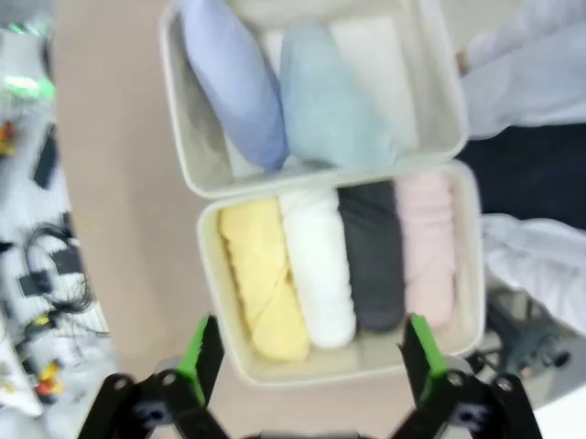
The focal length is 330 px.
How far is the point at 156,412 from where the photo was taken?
0.287ft

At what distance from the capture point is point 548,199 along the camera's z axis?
325mm

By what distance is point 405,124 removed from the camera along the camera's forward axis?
0.410 metres

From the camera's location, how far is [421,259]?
14.89 inches

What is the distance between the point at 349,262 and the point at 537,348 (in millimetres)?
1142

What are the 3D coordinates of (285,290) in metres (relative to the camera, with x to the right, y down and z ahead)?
(-0.010, 0.076, 0.397)

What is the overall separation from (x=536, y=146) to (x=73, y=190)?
68.5 cm

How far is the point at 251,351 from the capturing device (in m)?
0.386

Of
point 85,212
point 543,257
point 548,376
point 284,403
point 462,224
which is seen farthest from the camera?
point 548,376

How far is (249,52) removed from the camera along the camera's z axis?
0.311 metres

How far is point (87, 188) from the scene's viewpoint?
470 mm

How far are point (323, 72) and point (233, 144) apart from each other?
0.161 metres

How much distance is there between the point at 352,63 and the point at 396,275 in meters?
0.279

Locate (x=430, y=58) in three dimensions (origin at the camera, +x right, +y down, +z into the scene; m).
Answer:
(0.152, -0.188, 0.314)

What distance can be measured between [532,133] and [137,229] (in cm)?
56.8

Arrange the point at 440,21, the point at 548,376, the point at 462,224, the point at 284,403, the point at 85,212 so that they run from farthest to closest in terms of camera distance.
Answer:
the point at 548,376 → the point at 284,403 → the point at 85,212 → the point at 462,224 → the point at 440,21

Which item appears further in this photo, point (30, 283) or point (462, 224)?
point (30, 283)

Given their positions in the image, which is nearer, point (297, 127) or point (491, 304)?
point (297, 127)

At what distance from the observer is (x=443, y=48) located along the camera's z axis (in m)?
0.272

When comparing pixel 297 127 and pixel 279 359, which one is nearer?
pixel 297 127

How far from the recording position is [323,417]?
52.5 cm

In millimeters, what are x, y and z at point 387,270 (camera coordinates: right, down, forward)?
(112, 51, 382)

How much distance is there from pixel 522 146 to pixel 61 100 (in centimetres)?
70.5
